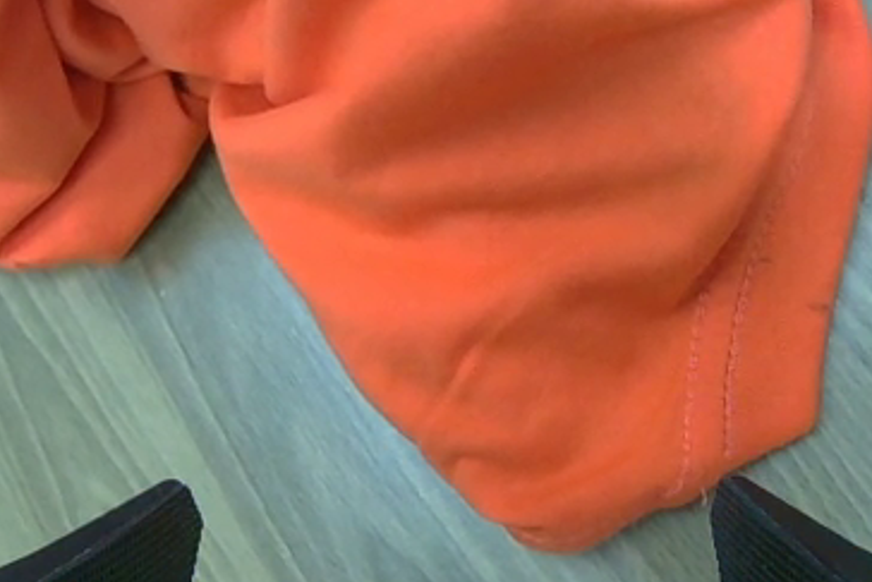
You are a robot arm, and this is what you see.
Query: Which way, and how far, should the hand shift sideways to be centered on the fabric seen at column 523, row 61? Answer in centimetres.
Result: 1.3 cm to the right.
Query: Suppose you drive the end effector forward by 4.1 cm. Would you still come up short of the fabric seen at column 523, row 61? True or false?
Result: True.
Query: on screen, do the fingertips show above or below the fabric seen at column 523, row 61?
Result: Below.
